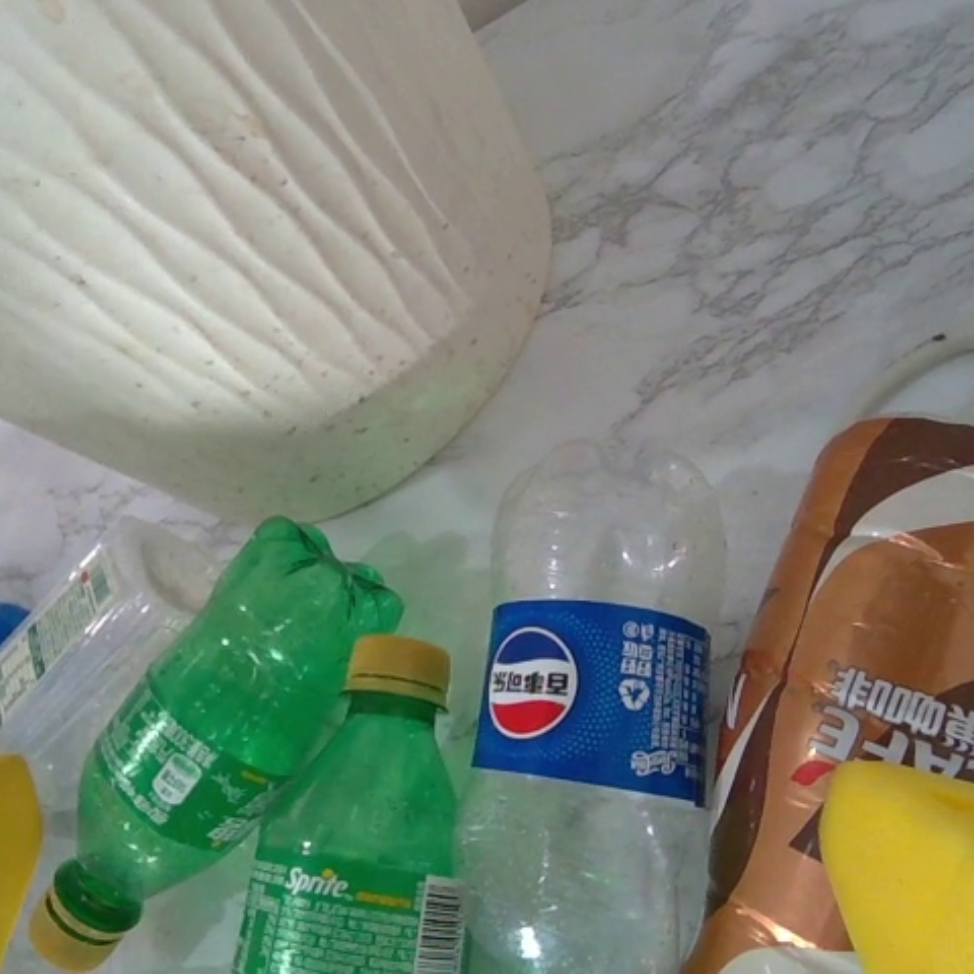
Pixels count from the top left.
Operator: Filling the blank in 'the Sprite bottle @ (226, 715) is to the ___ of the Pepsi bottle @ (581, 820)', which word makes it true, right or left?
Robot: left
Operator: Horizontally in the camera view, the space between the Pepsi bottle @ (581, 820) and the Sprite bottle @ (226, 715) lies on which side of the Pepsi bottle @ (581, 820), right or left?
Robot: left
